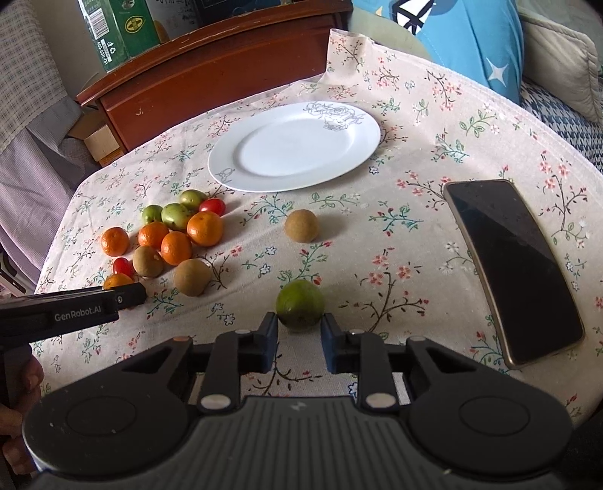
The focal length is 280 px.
Of pixel column 204, row 119 and pixel column 330, row 181, the more remote from the camera is pixel column 204, row 119.
From where the picture was taken, pixel column 117, row 372 is about 6.0 centimeters away.
The estimated depth of pixel column 63, row 269 from the camera is 28.5 centimeters.
As the crow flies, pixel column 440, row 67 to pixel column 63, row 269 is 51.8 centimeters.
When pixel column 485, row 219 and pixel column 475, row 440 are compared by camera distance, the farther is pixel column 485, row 219.
The estimated distance from pixel column 204, row 119 to pixel column 475, row 440 is 51.6 centimeters.
Pixel column 440, row 67 sits 21.4 centimeters from the camera.
